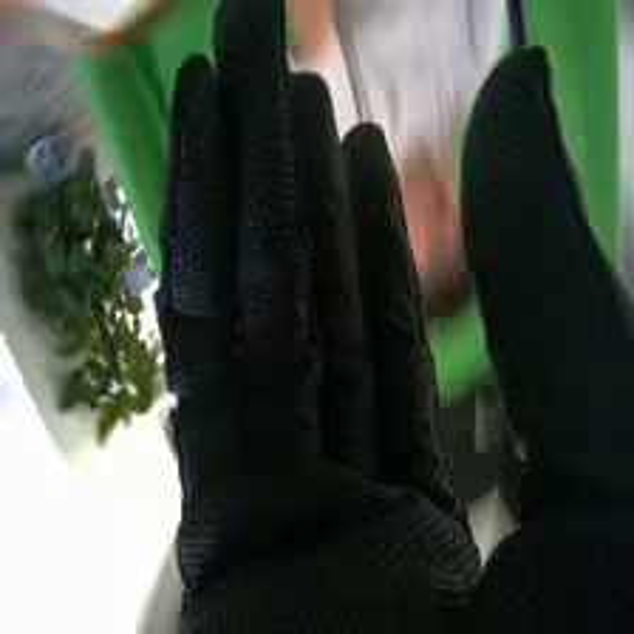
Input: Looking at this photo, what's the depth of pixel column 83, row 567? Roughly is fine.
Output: From the lens, pixel column 83, row 567 is about 2.16 m away.
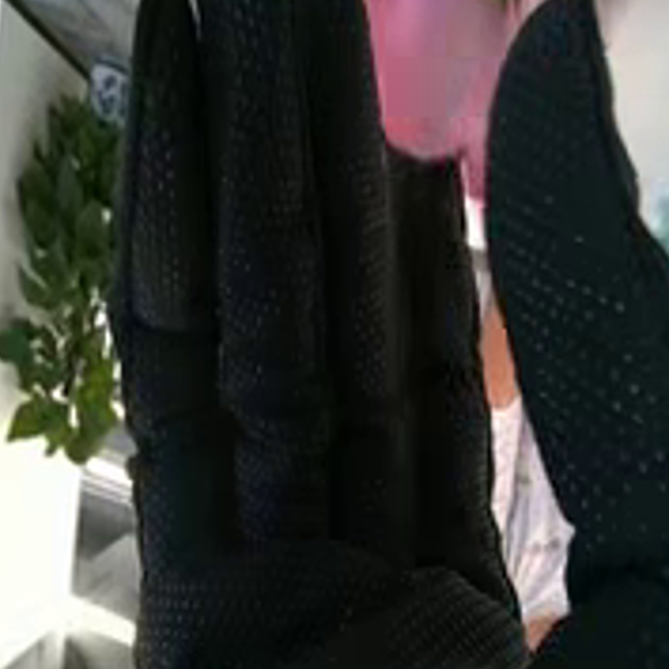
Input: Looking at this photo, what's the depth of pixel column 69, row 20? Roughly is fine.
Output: From the lens, pixel column 69, row 20 is about 2.14 m away.
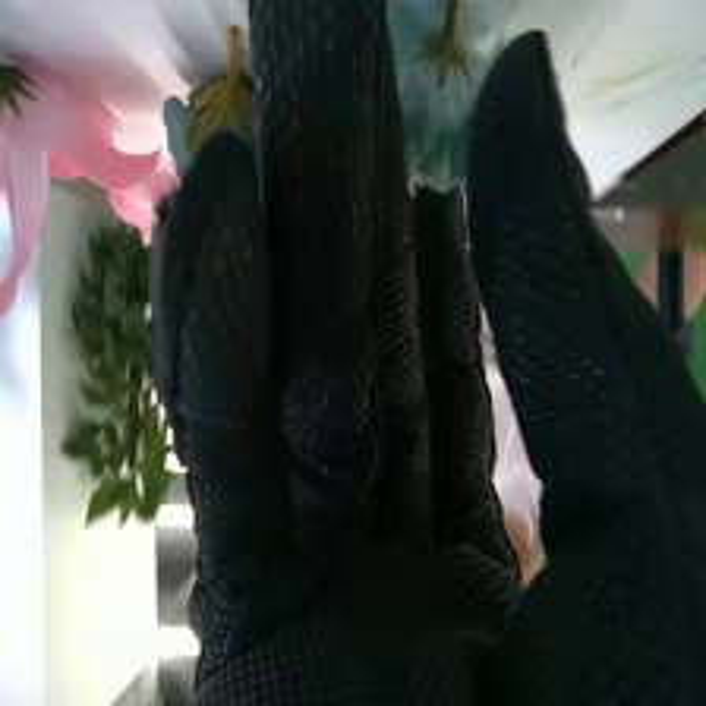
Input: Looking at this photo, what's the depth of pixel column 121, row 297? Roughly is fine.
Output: From the lens, pixel column 121, row 297 is about 2.23 m away.
